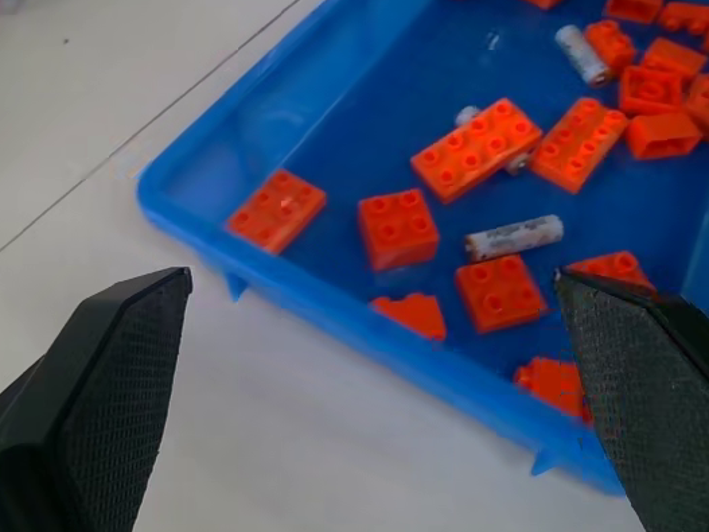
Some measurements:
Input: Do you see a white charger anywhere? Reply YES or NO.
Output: NO
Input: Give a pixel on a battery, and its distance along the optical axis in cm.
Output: [513, 237], 25.1 cm
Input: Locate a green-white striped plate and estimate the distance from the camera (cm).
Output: I can't tell, because I don't see any green-white striped plate.
